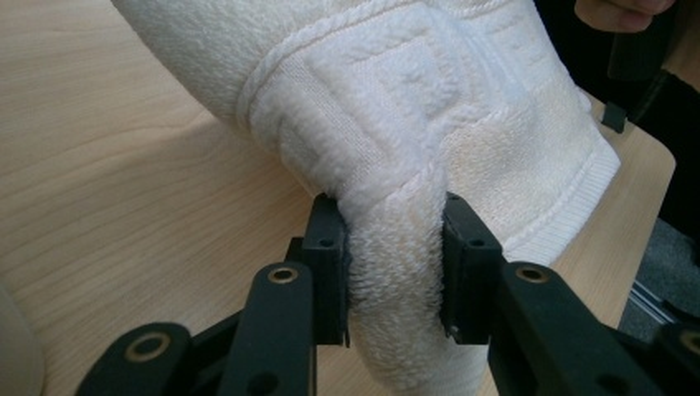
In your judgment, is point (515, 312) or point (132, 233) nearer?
point (515, 312)

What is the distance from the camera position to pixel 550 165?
0.13 metres

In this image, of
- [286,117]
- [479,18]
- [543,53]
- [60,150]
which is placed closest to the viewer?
[286,117]

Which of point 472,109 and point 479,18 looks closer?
point 472,109

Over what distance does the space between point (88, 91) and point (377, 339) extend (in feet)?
0.71

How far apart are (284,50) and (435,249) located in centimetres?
5.9

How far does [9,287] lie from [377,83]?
6.36 inches

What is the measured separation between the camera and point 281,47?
83 millimetres

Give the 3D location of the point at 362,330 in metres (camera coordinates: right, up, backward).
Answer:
(0.003, -0.033, -0.088)

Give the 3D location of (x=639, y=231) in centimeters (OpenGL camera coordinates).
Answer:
(20.6, -2.4, -25.3)

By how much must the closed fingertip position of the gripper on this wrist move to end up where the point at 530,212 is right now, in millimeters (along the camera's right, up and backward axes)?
(53, 3, -10)

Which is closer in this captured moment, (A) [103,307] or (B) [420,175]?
(B) [420,175]

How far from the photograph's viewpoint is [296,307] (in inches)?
2.41

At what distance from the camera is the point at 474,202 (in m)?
0.11

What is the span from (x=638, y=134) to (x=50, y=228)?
44.3 centimetres

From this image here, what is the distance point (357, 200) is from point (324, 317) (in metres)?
0.03

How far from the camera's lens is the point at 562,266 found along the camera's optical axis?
21.8 centimetres

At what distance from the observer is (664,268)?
3.515 ft

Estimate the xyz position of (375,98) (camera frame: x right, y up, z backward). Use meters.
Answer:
(0.006, 0.024, -0.086)

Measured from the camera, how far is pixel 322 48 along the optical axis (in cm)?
8.5

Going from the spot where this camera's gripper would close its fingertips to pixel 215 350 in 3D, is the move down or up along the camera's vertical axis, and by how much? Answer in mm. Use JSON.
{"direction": "down", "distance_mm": 21}

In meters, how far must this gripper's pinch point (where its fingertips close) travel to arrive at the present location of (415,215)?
0.03

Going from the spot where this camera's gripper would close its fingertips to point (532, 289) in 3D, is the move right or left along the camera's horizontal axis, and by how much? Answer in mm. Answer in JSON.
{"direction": "right", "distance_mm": 24}

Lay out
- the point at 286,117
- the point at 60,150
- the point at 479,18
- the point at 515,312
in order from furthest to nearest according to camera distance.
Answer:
the point at 60,150
the point at 479,18
the point at 286,117
the point at 515,312

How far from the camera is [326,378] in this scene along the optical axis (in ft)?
0.49

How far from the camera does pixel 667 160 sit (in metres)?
0.32

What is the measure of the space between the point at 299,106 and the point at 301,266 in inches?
1.44
